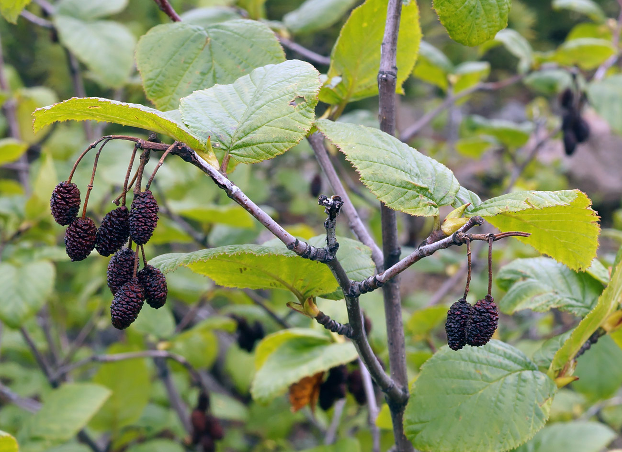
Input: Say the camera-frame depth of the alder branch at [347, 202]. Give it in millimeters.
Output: 279 millimeters.
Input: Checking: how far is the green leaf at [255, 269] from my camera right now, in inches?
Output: 8.9 inches.
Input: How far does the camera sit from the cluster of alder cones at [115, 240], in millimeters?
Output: 219 millimeters.
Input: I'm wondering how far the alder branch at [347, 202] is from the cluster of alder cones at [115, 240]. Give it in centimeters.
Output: 8.8 centimeters.
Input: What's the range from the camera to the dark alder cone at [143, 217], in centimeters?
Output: 20.6 centimeters.
